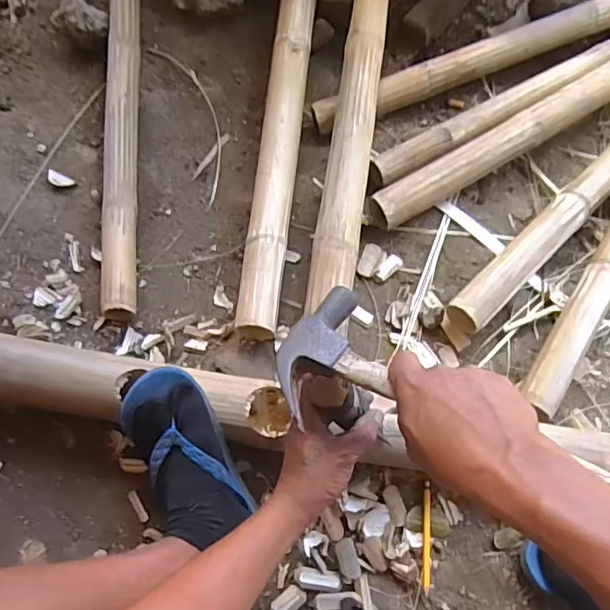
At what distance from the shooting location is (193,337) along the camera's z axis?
68.7 centimetres

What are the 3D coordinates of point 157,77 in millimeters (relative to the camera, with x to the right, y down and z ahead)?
(-248, -379, 937)

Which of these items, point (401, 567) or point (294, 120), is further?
point (294, 120)

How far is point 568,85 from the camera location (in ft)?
2.556

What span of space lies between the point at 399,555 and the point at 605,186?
1.840ft

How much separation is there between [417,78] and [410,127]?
6.9 cm

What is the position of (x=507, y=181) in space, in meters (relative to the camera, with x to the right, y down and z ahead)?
(0.311, -0.185, 0.813)

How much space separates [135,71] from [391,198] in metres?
0.465

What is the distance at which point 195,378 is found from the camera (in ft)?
1.867

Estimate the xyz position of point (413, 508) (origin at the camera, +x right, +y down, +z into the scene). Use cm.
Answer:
(13.0, 24.6, 59.3)

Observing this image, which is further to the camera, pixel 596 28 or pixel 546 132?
pixel 596 28

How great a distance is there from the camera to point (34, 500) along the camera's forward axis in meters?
0.616

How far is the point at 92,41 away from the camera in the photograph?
0.901m

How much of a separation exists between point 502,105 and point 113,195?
572mm

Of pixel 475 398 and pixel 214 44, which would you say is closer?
pixel 475 398

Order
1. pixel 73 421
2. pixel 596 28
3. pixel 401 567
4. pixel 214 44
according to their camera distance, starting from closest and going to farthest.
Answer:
pixel 401 567
pixel 73 421
pixel 596 28
pixel 214 44

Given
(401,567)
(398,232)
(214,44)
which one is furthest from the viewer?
(214,44)

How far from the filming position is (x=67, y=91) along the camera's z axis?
0.925 meters

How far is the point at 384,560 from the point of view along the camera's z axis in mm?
567

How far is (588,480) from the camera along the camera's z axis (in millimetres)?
271

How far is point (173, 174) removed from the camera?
0.828 m

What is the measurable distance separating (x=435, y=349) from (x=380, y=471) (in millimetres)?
180

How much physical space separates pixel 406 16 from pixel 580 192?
0.419 m
